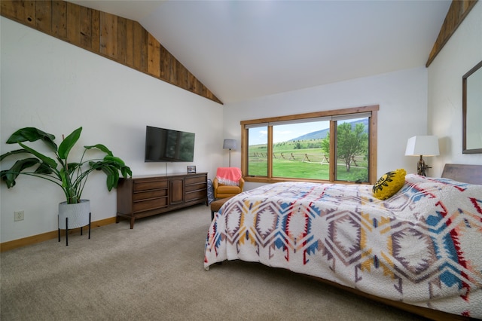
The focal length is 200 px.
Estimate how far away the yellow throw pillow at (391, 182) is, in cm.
184.6
